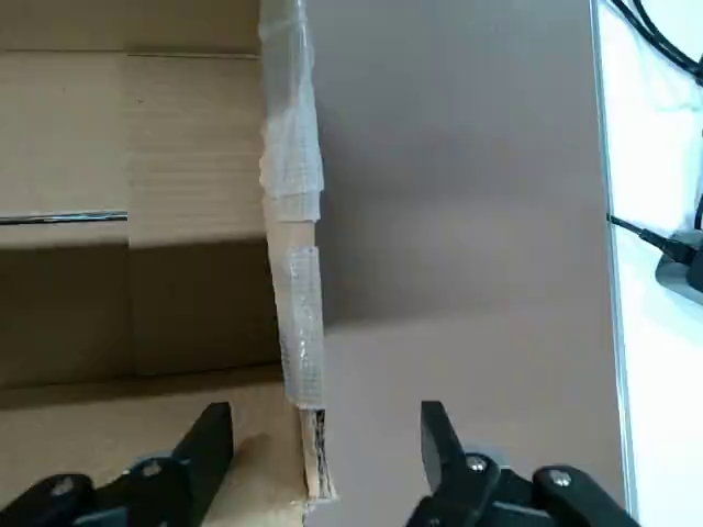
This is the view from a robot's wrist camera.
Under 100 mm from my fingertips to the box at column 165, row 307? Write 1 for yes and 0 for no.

0

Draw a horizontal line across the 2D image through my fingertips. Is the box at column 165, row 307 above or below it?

above

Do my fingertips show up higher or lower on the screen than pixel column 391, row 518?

higher

